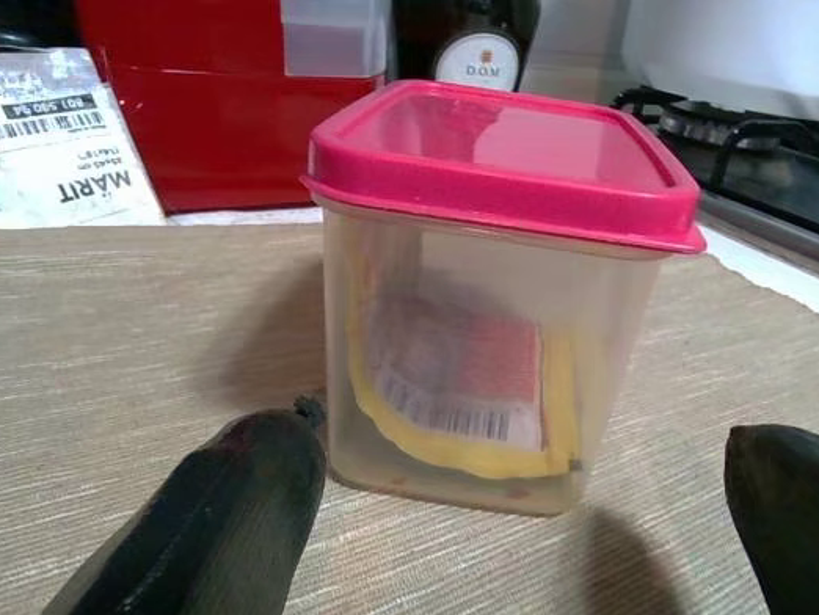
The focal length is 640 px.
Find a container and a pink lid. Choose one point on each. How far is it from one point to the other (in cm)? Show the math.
Container: at (502, 226), depth ≈ 9.5 cm
Pink lid: at (611, 187), depth ≈ 9.3 cm
Gap in the image plane ≈ 1.6 cm
Depth gap = 9.5 - 9.3 = 0.2 cm
Total distance = √(gap in the image plane² + depth gap²) = √(1.6² + 0.2²) = 1.6 cm
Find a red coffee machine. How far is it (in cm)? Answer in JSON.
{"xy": [223, 85], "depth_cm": 23.7}
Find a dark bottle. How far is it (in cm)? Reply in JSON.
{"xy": [474, 43], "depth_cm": 39.2}
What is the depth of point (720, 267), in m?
0.269
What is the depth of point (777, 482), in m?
0.086
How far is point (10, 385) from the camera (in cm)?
14.3
